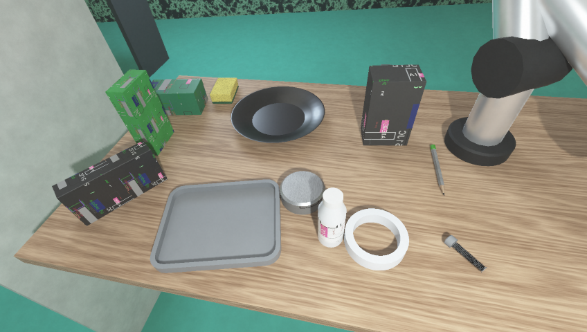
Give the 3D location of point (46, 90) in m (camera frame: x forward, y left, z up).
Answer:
(0.747, 0.643, 0.197)

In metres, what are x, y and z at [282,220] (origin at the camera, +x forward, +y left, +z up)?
(0.530, 0.021, -0.100)

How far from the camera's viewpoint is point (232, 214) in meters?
0.541

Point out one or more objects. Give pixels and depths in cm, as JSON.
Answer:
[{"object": "plate", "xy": [277, 114], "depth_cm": 74.9}, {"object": "box", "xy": [181, 95], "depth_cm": 73.2}, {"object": "bottle", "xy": [331, 218], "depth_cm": 42.7}]

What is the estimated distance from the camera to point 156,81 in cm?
77.7

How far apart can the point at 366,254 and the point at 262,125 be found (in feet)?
1.341

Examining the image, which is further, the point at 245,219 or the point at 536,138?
the point at 536,138

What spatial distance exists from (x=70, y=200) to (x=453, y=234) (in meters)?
0.664

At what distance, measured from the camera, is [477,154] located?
1.884ft

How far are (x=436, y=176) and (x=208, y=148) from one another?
504mm

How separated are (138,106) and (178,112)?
7.02 inches

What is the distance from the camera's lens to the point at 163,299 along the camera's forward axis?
1321 millimetres

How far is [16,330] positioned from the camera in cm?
126.5

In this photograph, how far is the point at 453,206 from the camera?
1.739 ft

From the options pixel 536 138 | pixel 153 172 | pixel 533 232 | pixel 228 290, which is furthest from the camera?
pixel 536 138

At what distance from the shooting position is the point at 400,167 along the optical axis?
0.604 meters

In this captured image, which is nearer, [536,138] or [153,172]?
[153,172]

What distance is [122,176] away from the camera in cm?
54.3
